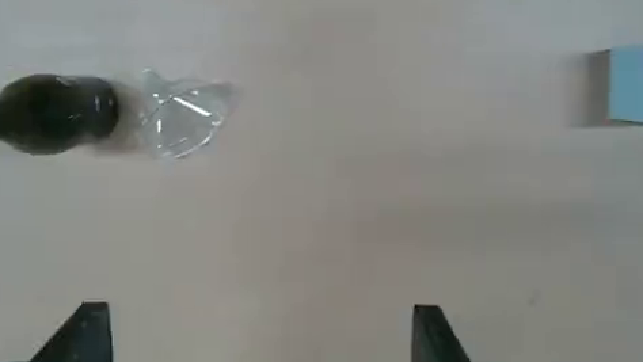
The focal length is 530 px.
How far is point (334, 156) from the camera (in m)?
0.678
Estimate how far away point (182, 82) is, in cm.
66.7
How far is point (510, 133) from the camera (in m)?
0.675
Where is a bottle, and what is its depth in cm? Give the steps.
Pixel: (44, 114)
Edge pixels: (16, 80), (16, 148)
Apparent size = 148 - 80 = 68 px
Actual size ≈ 6.8 cm
Distance from the camera = focal length · actual size / apparent size = 530 · 6.8 / 68 = 53.0 cm
